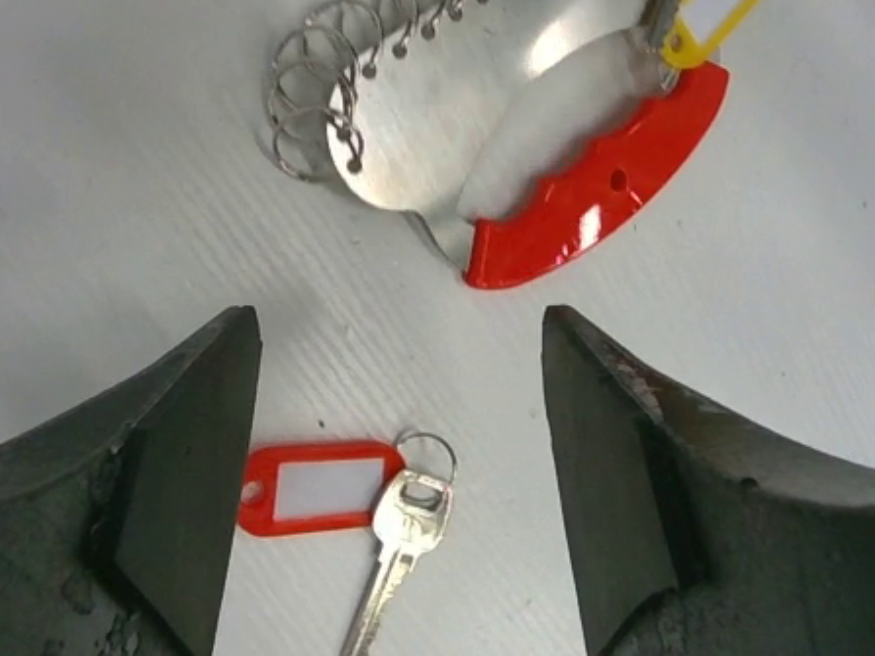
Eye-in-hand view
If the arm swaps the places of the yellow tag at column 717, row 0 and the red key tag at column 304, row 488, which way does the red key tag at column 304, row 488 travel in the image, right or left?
Right.
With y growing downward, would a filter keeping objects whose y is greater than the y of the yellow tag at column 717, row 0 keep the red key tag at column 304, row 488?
Yes.
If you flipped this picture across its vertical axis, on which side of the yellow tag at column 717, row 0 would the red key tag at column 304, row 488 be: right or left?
Right.
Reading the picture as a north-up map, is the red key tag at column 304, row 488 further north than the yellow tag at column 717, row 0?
No.
